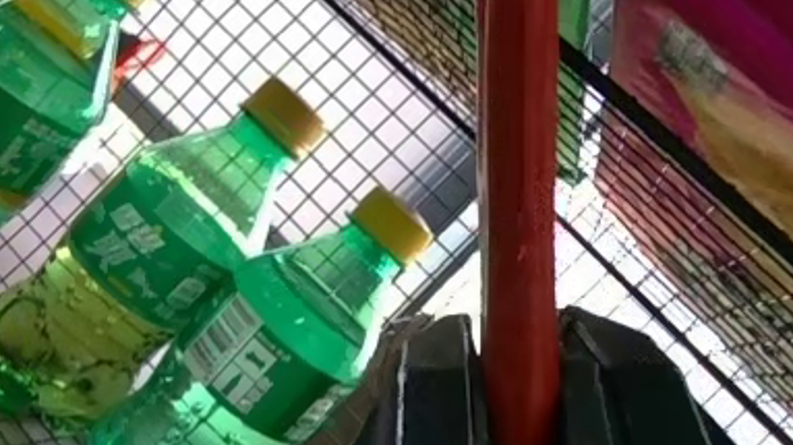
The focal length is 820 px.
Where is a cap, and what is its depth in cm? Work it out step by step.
Position in the image: (280, 110)
Edges: (257, 89), (316, 144)
Span in the image = sqrt((316 - 257)^2 + (144 - 89)^2) = 81 px
Physical span: about 3.1 cm
Depth = focal length * physical span / span in the image = 820 * 3.1 / 81 = 31.4 cm
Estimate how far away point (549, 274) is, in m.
0.077
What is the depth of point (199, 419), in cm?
27.8
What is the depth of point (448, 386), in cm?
7.9
